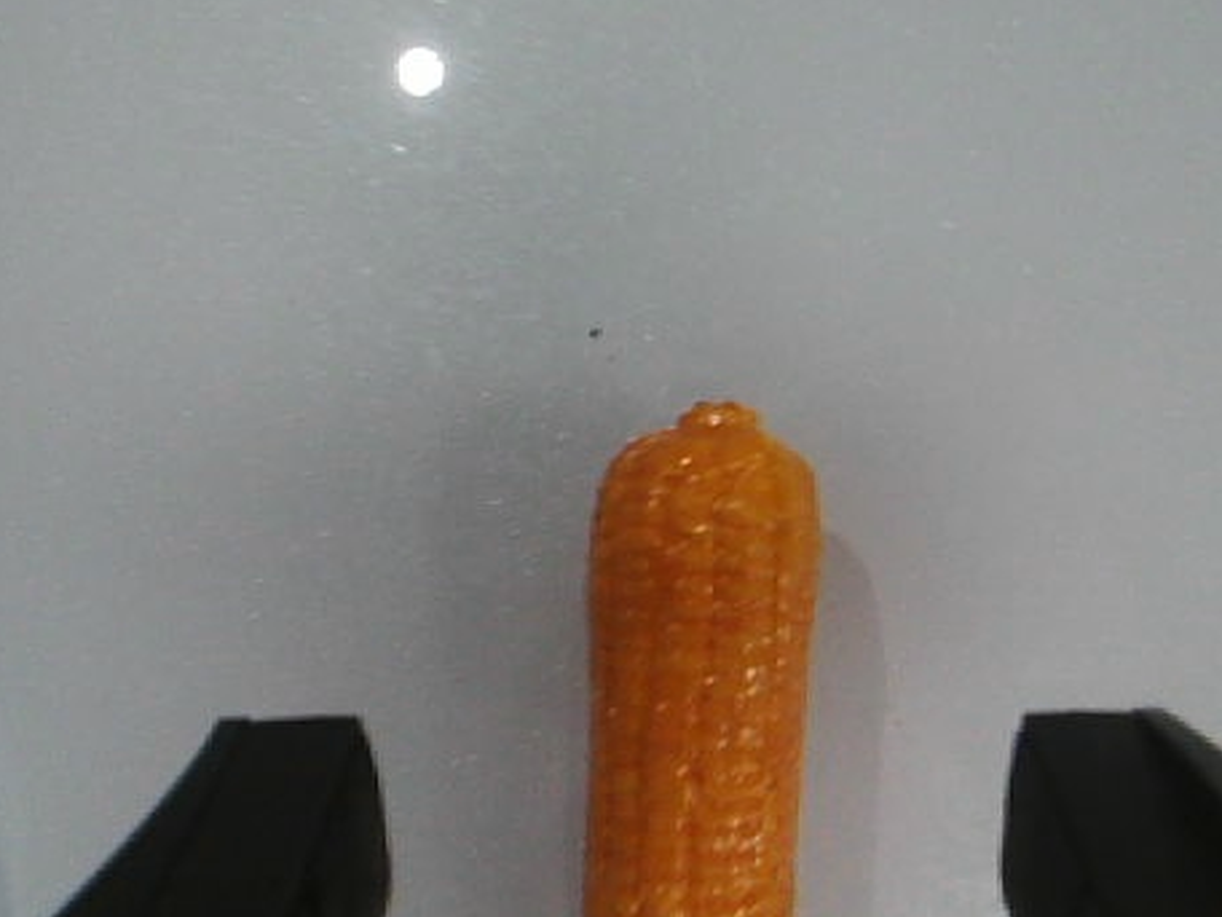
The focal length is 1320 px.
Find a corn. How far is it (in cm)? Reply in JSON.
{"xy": [703, 585], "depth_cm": 23.4}
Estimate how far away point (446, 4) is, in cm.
30.8
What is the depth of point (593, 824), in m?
0.243
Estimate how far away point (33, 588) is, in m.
0.294
